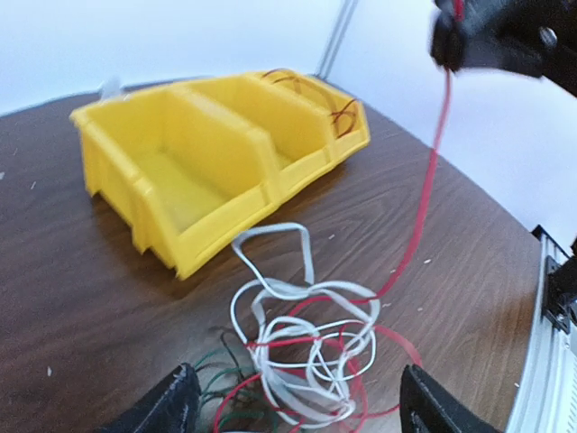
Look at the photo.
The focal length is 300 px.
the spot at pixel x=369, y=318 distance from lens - 0.256 m
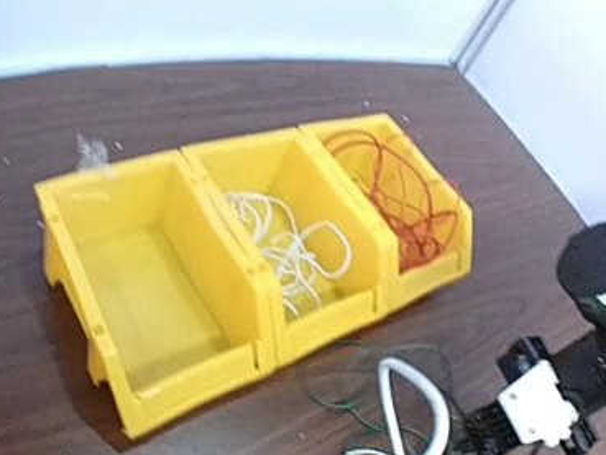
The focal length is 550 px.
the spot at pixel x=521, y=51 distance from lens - 0.856 m
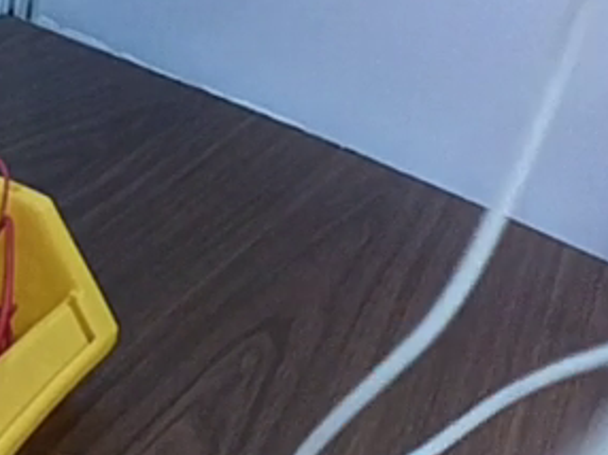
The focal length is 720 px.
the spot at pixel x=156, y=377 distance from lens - 0.316 m
